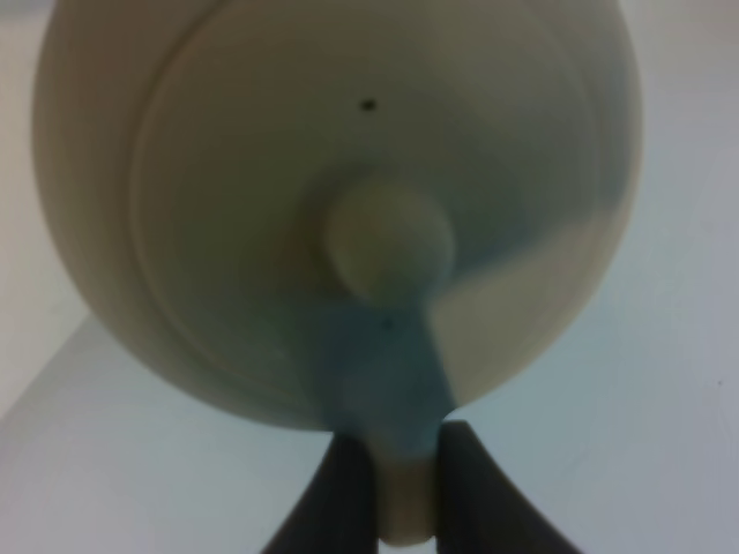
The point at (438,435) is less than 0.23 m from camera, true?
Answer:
Yes
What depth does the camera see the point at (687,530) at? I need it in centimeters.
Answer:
About 46.9 cm
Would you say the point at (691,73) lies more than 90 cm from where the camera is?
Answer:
No
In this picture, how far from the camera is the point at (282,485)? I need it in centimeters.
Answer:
About 53.2 cm
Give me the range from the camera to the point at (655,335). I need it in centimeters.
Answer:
About 44.3 cm
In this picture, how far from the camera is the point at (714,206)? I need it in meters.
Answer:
About 0.404 m
